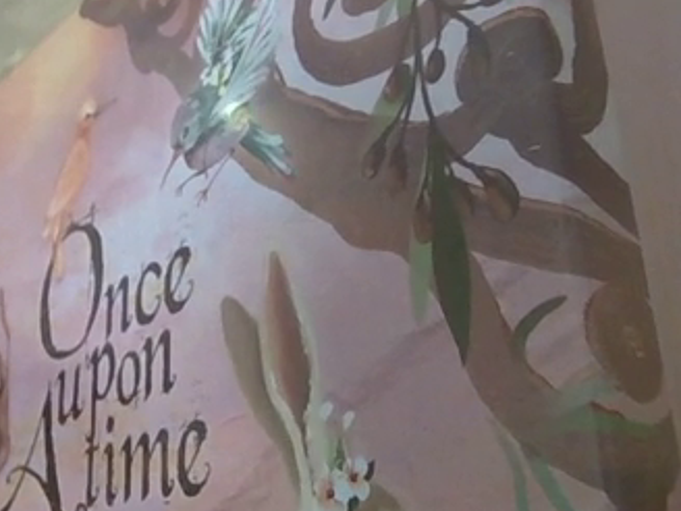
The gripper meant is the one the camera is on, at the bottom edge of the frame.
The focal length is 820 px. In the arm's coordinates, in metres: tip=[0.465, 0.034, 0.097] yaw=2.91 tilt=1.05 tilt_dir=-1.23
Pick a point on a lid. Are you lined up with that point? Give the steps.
Lid: pixel (368, 302)
Spot straight below the gripper: (349, 508)
Error right in the picture ≈ 0.007 m
Error up in the picture ≈ 0.022 m
Picture right, in the arm's axes = (cos(yaw), sin(yaw)) = (cos(2.91), sin(2.91)) = (-0.973, 0.230)
Picture up, in the arm's axes = (-sin(yaw), cos(yaw)) = (-0.230, -0.973)
Move = error right × picture right + error up × picture up = 0.007 × (-0.973, 0.230) + 0.022 × (-0.230, -0.973) = (-0.012, -0.020) m
Goal = tip + move = (0.465, 0.034) + (-0.012, -0.020) = (0.453, 0.014) m
Distance to move = √((-0.012)² + (-0.020)²) = 0.023 m
Lined up (within 0.02 m)? 0.023 ≥ 0.02, so no
